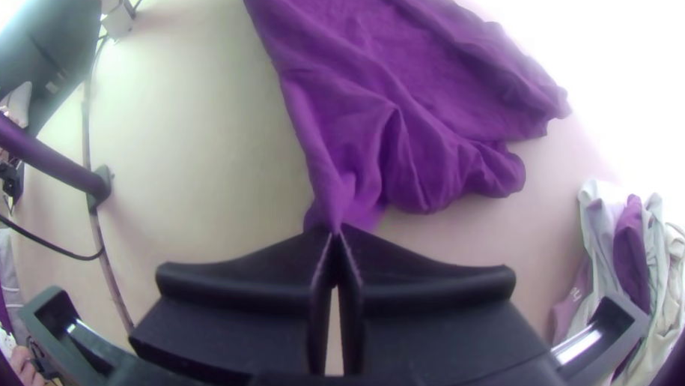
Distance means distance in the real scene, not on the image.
- Straight-line distance, the spot at (x=158, y=157) to the spot at (x=451, y=25)? No need to be exact.
- 0.40 m
- For the log: distance between the spot at (x=547, y=109) and the spot at (x=322, y=31)? No need to be exact.
- 0.29 m
- Give the 3D distance separating the spot at (x=153, y=285) and the spot at (x=136, y=256). No need to be exact.
- 0.04 m
- The spot at (x=153, y=285) — depth? No need to be exact.
- 0.20 m
- I'm trying to figure out if the spot at (x=451, y=25) or the spot at (x=136, y=256) is closer to the camera. Which?
- the spot at (x=136, y=256)
- The spot at (x=484, y=37) is how far from the camera? No need to be exact.
- 0.26 m
- What's the camera's distance to the spot at (x=322, y=31)? No need to be exact.
- 0.24 m
- Along the viewing direction, how far away is the spot at (x=547, y=109)? No need to be exact.
- 0.23 m
